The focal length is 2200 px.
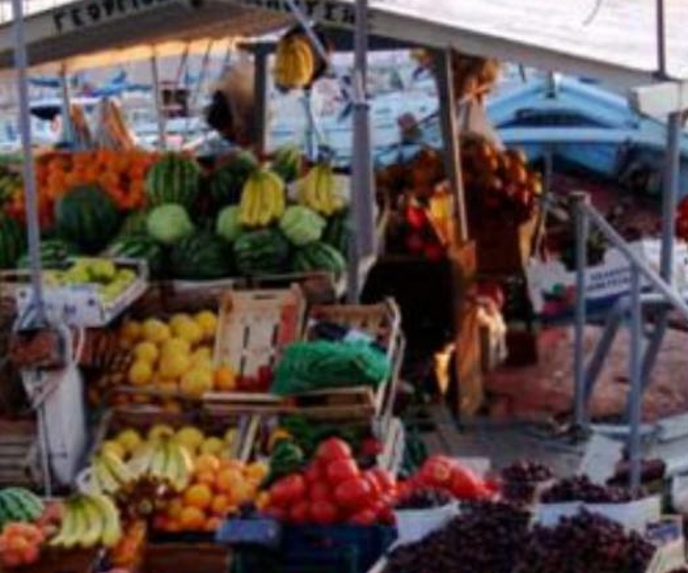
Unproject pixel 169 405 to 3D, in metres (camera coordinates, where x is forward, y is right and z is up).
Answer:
(11.49, -0.91, -0.62)

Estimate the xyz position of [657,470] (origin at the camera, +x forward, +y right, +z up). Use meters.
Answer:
(9.55, 1.35, -0.79)

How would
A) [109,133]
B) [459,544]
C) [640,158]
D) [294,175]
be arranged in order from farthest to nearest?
[640,158], [109,133], [294,175], [459,544]

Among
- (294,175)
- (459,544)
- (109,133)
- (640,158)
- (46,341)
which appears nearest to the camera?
(459,544)

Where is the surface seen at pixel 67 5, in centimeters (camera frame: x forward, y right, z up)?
(1285, -162, 165)

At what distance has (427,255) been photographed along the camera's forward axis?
13639mm

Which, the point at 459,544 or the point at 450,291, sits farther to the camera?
the point at 450,291

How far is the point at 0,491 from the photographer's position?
36.1ft

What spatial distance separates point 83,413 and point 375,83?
42758mm

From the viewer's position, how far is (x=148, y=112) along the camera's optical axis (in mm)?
68411

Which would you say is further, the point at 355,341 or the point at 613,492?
the point at 355,341

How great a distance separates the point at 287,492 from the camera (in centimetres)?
947

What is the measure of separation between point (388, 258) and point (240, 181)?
1226mm

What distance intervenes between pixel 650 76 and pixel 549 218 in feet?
19.5

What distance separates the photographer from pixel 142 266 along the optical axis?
1211 centimetres

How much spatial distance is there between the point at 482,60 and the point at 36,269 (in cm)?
589

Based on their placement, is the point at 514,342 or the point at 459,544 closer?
the point at 459,544

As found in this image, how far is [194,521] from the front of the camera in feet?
32.3

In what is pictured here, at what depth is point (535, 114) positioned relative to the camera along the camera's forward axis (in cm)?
2262

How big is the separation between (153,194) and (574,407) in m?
2.74

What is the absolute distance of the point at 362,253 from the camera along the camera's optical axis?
11.5 meters

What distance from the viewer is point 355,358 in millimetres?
11018

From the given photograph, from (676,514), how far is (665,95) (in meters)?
2.53
